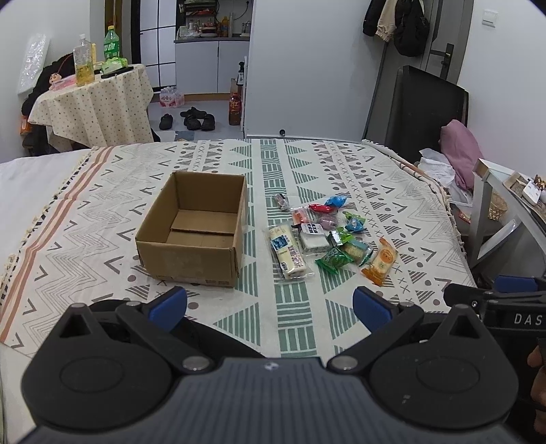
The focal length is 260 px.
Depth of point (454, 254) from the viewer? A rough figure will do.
47 centimeters
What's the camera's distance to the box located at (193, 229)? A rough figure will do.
49 centimeters
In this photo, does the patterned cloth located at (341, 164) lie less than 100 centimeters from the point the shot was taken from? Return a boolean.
True
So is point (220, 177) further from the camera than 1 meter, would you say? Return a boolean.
False
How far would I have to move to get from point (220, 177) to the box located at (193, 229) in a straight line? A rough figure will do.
11 centimeters
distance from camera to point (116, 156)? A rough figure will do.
73 centimeters
